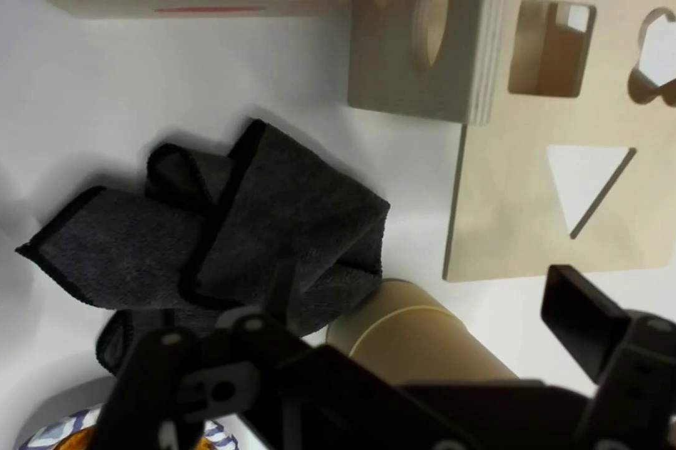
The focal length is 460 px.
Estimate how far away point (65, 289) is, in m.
0.254
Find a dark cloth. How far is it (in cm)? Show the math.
Location: (278, 218)
Edge pixels: (89, 188), (380, 270)
Size in pixels = sqrt((380 - 89)^2 + (270 - 188)^2) = 302 px
Actual size: about 18.7 cm
Depth = focal length * actual size / size in pixels = 460 * 18.7 / 302 = 28.5 cm
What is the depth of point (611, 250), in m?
0.215
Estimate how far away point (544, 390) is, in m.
0.095
